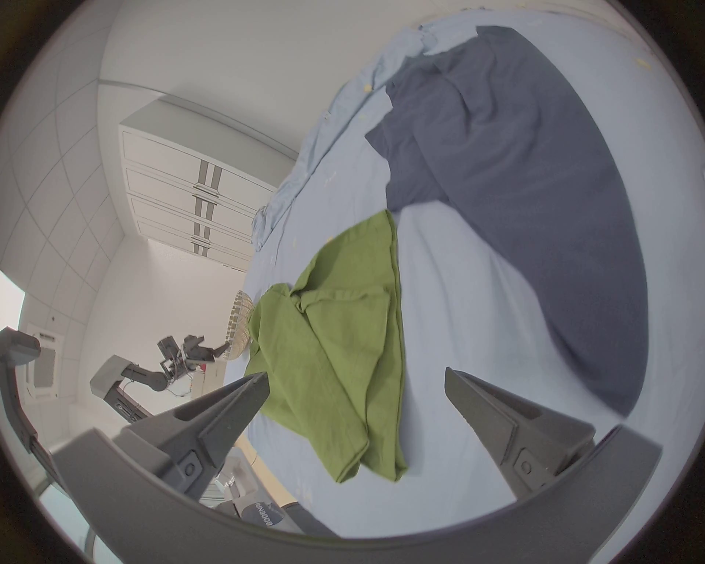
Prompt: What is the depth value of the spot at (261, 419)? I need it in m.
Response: around 0.351 m

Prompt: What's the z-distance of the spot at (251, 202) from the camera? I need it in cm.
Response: around 142.9 cm

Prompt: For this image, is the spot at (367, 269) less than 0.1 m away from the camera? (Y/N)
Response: N

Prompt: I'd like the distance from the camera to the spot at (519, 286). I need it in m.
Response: around 0.099 m

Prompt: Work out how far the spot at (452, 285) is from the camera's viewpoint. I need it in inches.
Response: around 5.4 in

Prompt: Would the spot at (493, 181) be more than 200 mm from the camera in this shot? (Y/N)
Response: N

